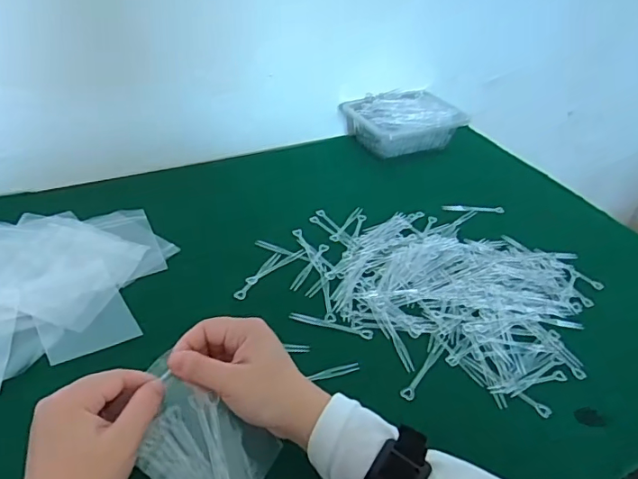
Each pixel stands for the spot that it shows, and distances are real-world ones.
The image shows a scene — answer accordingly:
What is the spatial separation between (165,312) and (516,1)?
45.10 inches

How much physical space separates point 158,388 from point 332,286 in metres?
0.243

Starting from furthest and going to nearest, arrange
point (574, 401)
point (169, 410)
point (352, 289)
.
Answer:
point (352, 289) > point (574, 401) > point (169, 410)

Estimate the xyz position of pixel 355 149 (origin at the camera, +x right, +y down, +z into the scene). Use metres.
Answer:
(0.058, -0.143, 0.813)

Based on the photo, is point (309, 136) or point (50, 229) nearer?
point (50, 229)

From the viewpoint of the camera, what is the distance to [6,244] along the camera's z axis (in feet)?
1.785

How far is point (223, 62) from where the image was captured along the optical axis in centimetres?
74.7

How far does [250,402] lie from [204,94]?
0.523m

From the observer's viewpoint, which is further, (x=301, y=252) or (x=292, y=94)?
(x=292, y=94)

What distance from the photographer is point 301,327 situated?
518 mm

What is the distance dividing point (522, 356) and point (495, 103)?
0.832 m

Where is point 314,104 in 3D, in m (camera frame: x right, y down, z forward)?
(-0.006, -0.211, 0.799)

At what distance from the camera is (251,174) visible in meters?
0.734

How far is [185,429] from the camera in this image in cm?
37.4

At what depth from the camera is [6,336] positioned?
1.537 ft

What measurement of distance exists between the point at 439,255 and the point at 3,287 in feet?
1.526

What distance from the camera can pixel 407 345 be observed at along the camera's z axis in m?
0.504

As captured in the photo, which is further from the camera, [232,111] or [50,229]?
[232,111]

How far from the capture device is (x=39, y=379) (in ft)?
1.441

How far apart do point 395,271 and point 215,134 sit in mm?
362

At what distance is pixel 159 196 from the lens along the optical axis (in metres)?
0.672

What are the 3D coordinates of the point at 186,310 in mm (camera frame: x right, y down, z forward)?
(-135, 72, 519)

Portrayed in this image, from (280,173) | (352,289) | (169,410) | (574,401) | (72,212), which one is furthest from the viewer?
(280,173)
